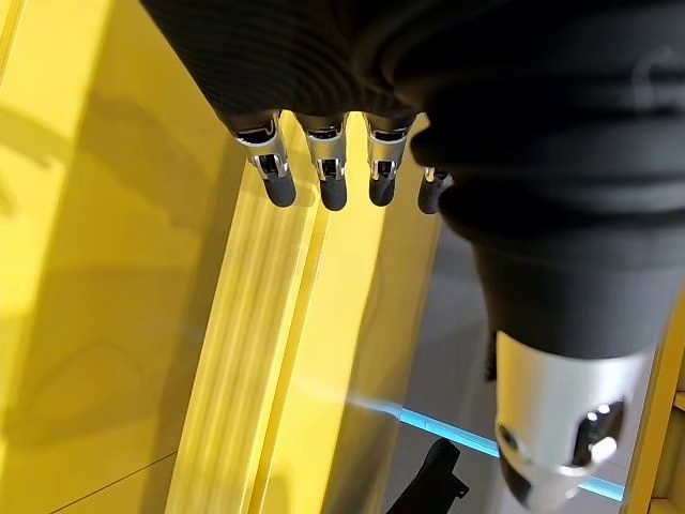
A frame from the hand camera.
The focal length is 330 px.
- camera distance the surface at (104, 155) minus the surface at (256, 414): 15.0 centimetres.
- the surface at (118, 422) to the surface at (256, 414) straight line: 28.5 centimetres.
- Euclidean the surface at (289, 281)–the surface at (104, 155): 25.3 centimetres.
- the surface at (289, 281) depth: 13.5 centimetres.
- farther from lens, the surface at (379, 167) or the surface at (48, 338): The surface at (48, 338).
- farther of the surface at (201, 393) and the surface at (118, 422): The surface at (118, 422).
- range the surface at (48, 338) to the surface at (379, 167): 29.3 centimetres.
